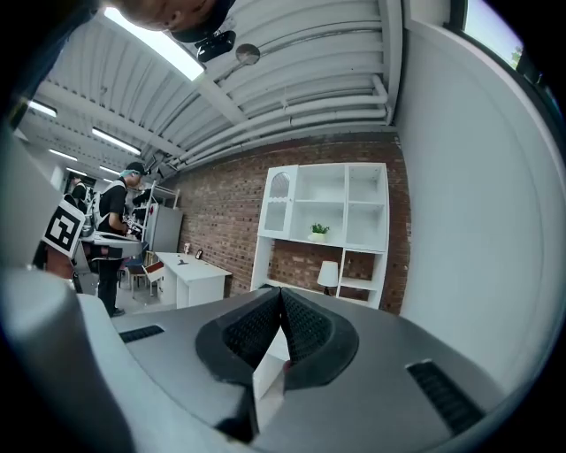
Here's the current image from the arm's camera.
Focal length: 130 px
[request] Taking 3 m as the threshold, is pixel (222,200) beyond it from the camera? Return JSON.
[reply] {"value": false}
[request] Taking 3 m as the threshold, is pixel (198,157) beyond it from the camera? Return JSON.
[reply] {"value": false}
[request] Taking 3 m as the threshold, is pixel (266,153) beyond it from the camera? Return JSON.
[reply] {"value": false}
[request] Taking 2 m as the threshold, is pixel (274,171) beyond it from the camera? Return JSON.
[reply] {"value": false}
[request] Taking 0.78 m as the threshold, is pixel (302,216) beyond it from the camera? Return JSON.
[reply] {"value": true}
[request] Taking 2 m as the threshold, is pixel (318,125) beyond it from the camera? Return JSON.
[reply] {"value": false}
